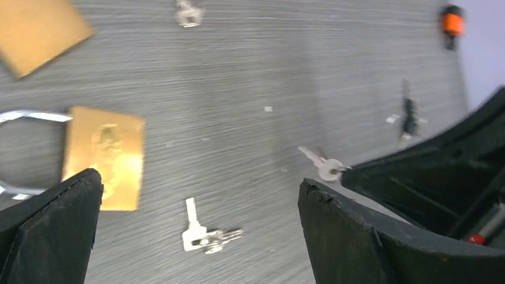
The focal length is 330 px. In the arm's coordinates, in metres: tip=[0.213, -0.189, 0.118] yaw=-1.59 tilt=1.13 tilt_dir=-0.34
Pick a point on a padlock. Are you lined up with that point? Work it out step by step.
Padlock: at (29, 24)
Going straight down, the gripper lands at: (129, 189)
Gap right in the image ≈ -0.068 m
Gap up in the image ≈ 0.099 m
Image right, in the arm's axes = (cos(yaw), sin(yaw)) = (cos(-1.59), sin(-1.59)) = (-0.019, -1.000)
Image up, in the arm's axes = (-sin(yaw), cos(yaw)) = (1.000, -0.019)
Move = gap right × image right + gap up × image up = -0.068 × (-0.019, -1.000) + 0.099 × (1.000, -0.019) = (0.100, 0.066) m
Goal = tip + move = (0.213, -0.189) + (0.100, 0.066) = (0.313, -0.123) m
Length of the move = √(0.100² + 0.066²) = 0.120 m
Lined up (within 0.02 m)? 0.120 ≥ 0.02, so no
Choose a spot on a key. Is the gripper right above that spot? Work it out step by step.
Key: at (194, 236)
Going straight down, the gripper lands at: (129, 189)
Gap right in the image ≈ 0.061 m
Gap up in the image ≈ -0.036 m
Image right, in the arm's axes = (cos(yaw), sin(yaw)) = (cos(-1.59), sin(-1.59)) = (-0.019, -1.000)
Image up, in the arm's axes = (-sin(yaw), cos(yaw)) = (1.000, -0.019)
Move = gap right × image right + gap up × image up = 0.061 × (-0.019, -1.000) + (-0.036) × (1.000, -0.019) = (-0.037, -0.060) m
Goal = tip + move = (0.213, -0.189) + (-0.037, -0.060) = (0.176, -0.249) m
Length of the move = √((-0.037)² + (-0.060)²) = 0.070 m
Lined up (within 0.02 m)? 0.070 ≥ 0.02, so no
